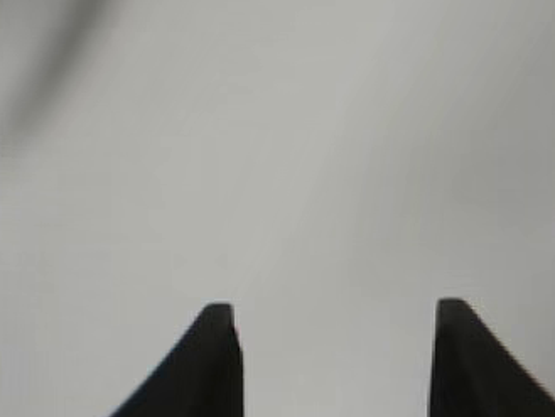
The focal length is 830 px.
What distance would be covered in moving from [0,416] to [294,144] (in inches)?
6.49

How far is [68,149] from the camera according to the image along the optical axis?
0.342m

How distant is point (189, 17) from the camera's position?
1.105 feet

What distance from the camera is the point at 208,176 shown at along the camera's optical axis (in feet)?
1.139

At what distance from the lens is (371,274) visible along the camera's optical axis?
0.358 meters

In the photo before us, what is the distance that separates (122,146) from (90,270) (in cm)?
5.3

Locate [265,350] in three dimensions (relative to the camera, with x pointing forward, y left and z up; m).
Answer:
(0.359, 0.005, -0.061)

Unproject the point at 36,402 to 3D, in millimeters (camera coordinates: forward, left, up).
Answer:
(356, 99, -80)

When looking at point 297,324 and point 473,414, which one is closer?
point 473,414

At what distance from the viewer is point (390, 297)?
36.0 centimetres

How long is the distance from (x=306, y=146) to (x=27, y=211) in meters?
0.116

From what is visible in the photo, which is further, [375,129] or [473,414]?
[375,129]

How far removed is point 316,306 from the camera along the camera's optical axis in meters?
0.358

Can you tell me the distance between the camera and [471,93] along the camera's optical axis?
34.8 cm

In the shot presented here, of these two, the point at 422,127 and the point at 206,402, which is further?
the point at 422,127

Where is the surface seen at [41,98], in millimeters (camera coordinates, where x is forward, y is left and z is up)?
(338, 94, 44)

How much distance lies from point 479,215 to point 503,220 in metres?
0.011

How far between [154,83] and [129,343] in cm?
10.9

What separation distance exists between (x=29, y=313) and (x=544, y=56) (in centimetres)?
24.1

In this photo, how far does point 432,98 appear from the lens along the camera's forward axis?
347mm

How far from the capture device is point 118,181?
13.60 inches
